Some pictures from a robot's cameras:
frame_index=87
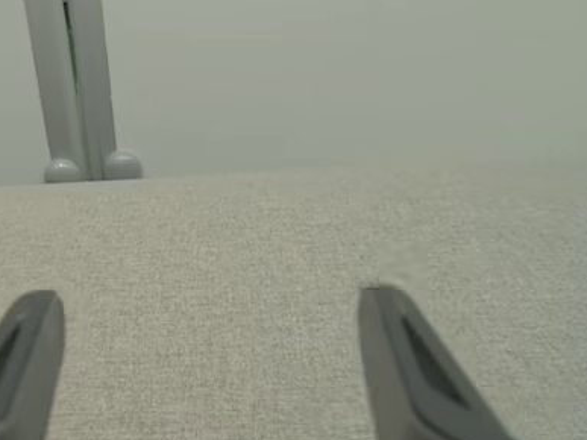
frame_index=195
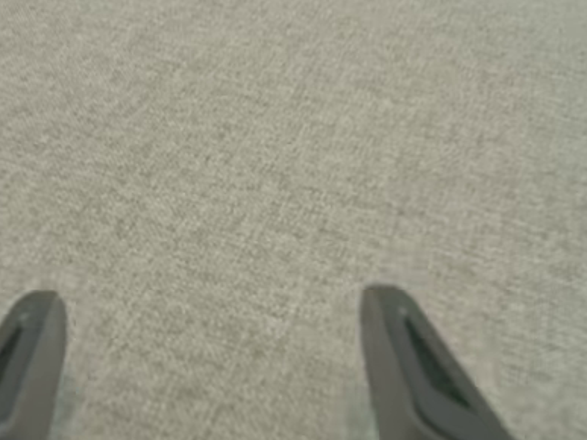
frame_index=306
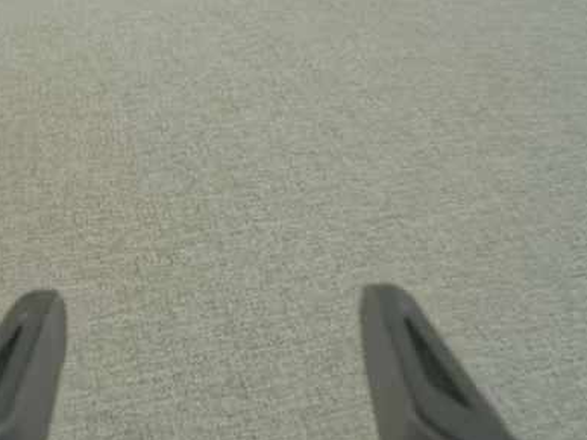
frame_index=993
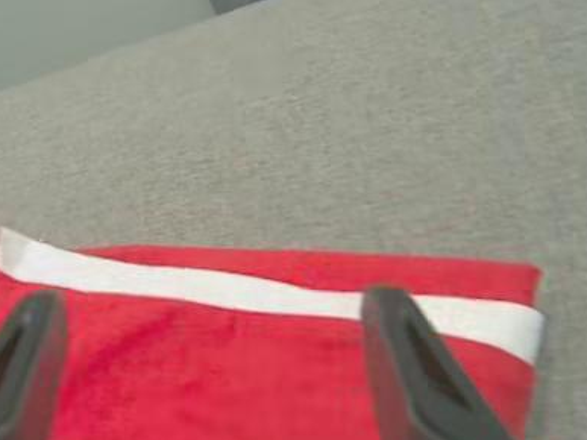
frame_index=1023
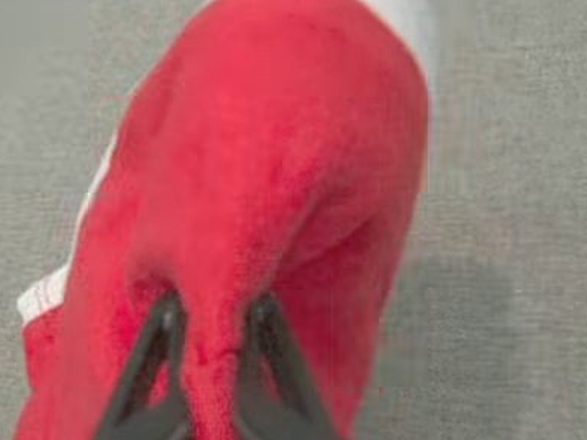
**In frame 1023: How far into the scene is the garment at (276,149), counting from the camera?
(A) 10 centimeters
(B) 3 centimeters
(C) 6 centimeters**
A

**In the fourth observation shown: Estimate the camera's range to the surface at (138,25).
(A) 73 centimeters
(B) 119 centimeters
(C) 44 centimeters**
A

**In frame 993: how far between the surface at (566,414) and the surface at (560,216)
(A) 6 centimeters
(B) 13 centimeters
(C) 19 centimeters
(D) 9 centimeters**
A

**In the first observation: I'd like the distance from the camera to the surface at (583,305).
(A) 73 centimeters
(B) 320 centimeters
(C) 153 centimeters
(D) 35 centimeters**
D

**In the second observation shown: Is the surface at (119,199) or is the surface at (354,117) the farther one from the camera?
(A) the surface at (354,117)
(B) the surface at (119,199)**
A

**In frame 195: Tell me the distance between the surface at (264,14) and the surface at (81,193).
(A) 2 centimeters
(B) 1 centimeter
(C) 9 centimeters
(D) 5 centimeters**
C

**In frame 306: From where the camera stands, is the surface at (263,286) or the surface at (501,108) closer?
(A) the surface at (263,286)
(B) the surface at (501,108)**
A

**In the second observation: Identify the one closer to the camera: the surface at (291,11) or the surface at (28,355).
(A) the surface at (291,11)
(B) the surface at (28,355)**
B

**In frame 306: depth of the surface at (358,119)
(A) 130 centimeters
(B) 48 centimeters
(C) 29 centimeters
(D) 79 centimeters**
C

